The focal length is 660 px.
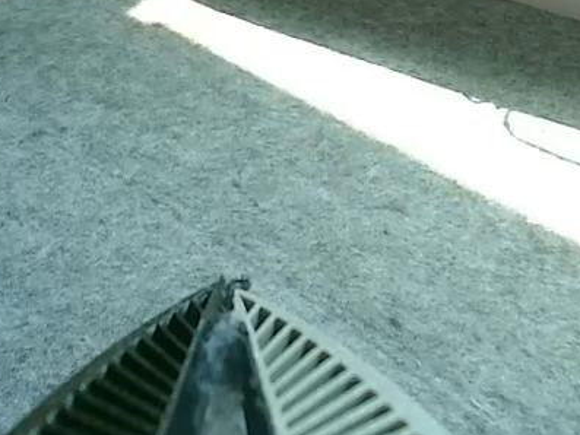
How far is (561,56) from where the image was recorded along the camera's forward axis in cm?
38.7

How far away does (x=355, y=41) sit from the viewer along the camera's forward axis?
1.268 ft

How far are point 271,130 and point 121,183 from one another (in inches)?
3.08

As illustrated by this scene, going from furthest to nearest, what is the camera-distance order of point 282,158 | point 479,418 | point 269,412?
point 282,158 > point 479,418 > point 269,412

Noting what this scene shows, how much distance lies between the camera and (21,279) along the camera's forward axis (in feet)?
0.795

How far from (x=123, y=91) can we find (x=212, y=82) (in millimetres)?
47

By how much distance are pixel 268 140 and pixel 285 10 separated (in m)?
0.129

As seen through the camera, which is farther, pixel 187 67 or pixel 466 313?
pixel 187 67

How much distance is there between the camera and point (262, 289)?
0.251 metres

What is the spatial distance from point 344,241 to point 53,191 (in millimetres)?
125

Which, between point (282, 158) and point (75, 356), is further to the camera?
point (282, 158)

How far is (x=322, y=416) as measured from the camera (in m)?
0.098

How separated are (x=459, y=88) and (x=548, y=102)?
0.046 meters

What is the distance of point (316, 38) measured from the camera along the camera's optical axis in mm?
385

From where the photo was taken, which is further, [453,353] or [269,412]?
[453,353]

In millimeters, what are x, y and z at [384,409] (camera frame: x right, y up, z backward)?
(14, -28, -99)

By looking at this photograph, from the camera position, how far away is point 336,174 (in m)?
0.302

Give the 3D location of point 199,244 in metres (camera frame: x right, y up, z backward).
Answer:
(-0.036, -0.011, -0.264)

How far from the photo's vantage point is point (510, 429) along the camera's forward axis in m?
0.219

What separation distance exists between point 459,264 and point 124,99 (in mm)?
180

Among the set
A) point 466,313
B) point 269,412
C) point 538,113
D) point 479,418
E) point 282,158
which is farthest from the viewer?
point 538,113

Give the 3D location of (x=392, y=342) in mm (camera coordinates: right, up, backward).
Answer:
(37, -45, -240)

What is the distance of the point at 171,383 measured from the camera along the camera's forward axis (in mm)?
104
